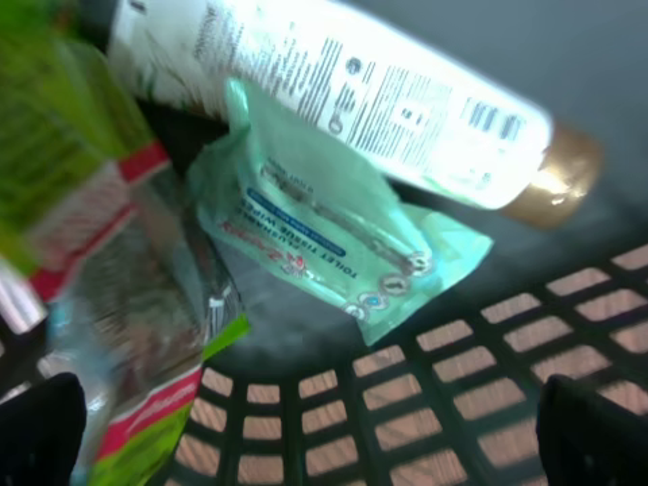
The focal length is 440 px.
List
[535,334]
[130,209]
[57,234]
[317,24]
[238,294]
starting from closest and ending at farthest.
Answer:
[57,234], [130,209], [317,24], [535,334], [238,294]

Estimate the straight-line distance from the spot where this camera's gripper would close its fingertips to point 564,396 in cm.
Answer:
5.2

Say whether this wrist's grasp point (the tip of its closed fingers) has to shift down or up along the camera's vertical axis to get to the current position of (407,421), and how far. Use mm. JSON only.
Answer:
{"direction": "down", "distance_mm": 44}

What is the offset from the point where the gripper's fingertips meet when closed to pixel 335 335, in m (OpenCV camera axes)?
(0.011, 0.018, 0.151)

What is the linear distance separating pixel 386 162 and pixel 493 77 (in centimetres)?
8.2

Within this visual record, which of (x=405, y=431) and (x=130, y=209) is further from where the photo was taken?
(x=405, y=431)

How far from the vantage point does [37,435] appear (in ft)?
0.252

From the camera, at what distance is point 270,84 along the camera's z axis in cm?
18.5

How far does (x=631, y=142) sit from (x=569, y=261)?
71 mm

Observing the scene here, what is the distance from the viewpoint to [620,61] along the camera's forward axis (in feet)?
0.755

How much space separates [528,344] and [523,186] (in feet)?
0.242

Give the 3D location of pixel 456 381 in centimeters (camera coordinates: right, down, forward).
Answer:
(6.1, 6.3, 20.3)

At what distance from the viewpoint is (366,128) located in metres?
0.189

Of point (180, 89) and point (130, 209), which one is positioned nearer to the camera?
point (130, 209)

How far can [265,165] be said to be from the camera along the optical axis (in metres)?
0.179

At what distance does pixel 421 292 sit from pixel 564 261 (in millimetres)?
97

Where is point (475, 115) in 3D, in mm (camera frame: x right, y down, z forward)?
(62, -53, 184)

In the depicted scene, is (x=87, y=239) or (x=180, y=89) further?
(x=180, y=89)

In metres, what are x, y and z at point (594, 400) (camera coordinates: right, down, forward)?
(0.047, 0.028, 0.078)

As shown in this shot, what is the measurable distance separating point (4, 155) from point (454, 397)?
186mm

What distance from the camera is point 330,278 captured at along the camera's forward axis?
0.202 metres

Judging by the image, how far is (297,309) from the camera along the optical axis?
0.242 m

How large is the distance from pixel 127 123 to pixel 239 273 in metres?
0.103

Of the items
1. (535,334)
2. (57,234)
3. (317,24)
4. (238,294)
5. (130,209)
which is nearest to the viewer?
(57,234)

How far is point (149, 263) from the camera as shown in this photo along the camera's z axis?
5.57 inches

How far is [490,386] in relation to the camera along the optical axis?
194 millimetres

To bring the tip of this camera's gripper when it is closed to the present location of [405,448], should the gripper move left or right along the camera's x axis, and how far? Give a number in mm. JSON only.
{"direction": "right", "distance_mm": 39}
